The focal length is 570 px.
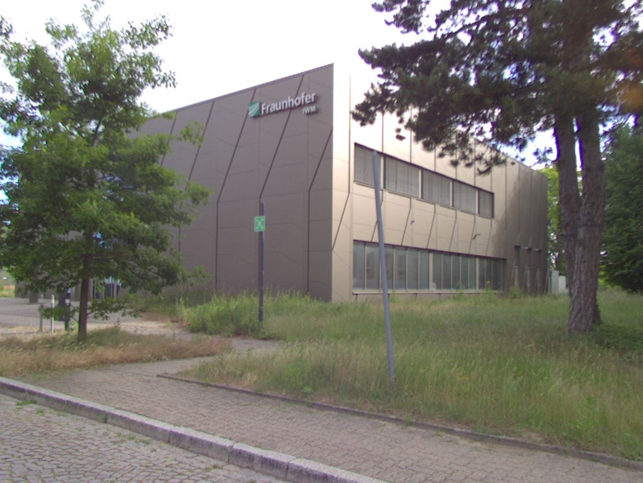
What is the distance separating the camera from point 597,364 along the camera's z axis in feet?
28.3

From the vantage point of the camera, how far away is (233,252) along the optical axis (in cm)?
2604

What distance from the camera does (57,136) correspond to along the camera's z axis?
10.4m

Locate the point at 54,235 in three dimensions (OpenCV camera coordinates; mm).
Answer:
(-5237, -121, 10740)

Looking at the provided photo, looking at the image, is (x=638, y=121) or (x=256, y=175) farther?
(x=256, y=175)

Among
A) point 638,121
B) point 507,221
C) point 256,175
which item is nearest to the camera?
point 638,121

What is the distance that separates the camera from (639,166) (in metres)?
47.6

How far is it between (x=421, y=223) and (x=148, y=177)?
780 inches

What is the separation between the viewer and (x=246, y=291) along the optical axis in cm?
2124

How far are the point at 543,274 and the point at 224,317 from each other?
35.5m

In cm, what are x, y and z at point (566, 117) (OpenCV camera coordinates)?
(355, -174, 869)

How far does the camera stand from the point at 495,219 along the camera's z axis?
37564 mm

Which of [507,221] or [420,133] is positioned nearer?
[420,133]

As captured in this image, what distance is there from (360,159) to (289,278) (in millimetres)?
5855

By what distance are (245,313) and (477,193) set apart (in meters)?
23.1

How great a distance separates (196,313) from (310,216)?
7197mm

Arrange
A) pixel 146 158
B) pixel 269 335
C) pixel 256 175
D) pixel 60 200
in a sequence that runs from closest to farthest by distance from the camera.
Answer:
1. pixel 60 200
2. pixel 146 158
3. pixel 269 335
4. pixel 256 175

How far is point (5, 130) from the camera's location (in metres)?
9.89

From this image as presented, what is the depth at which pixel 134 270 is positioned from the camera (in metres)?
12.2

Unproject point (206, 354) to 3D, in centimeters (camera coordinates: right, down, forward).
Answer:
(-228, 217, 1098)

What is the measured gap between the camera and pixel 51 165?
9751 millimetres

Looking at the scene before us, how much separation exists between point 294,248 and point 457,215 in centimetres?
1251

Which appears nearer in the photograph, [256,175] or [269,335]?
[269,335]
